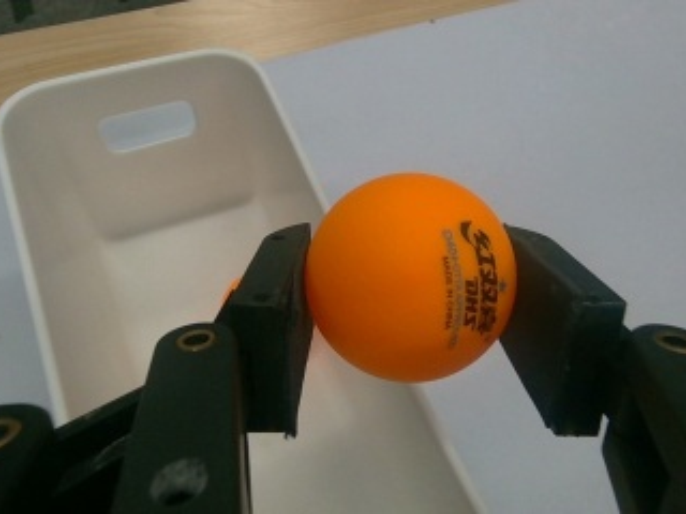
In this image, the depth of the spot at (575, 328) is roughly 7 cm.
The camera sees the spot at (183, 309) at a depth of 24 cm.
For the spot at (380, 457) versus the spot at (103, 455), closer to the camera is the spot at (103, 455).
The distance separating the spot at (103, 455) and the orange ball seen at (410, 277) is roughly 5 cm.
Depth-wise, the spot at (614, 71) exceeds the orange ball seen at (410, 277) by 27 cm.
